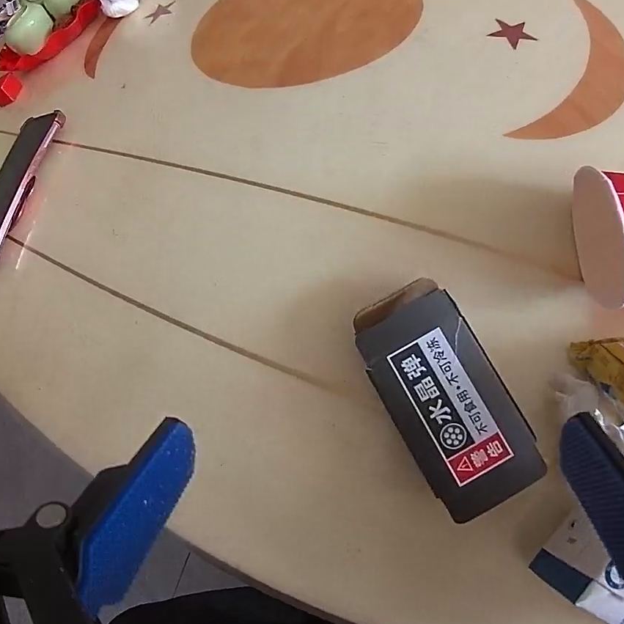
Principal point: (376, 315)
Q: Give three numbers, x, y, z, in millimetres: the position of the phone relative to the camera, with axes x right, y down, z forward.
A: (-328, -97, 295)
